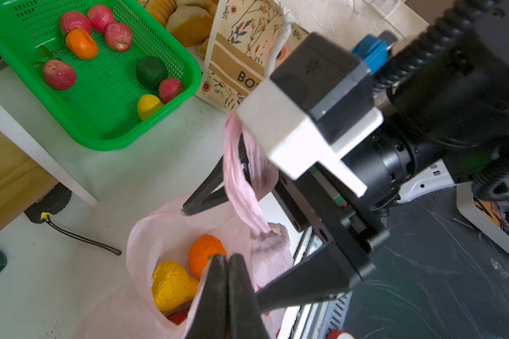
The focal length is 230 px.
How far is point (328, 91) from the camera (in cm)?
7.7
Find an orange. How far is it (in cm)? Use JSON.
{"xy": [81, 43], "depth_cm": 48.0}
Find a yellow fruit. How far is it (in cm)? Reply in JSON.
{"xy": [173, 283], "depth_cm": 34.5}
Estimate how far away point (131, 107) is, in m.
0.499
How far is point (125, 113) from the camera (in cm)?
49.1
